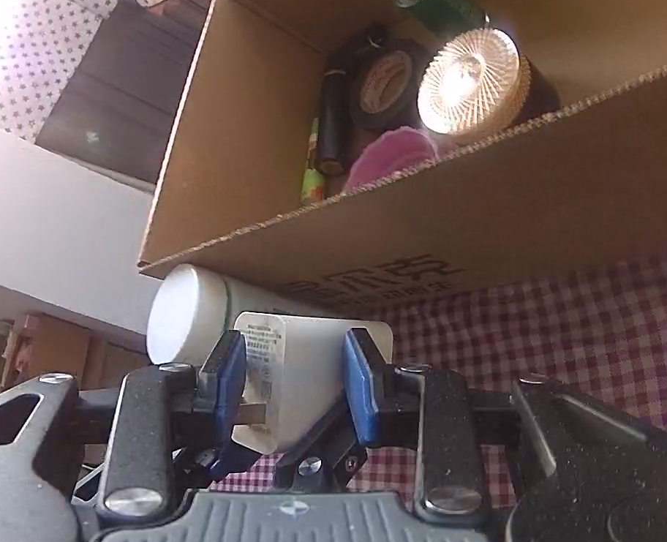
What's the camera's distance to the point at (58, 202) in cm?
90.6 cm
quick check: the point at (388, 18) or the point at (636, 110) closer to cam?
the point at (636, 110)
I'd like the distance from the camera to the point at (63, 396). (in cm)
7.9 cm
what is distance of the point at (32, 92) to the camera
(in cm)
93.6 cm
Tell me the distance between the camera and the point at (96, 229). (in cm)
95.6 cm
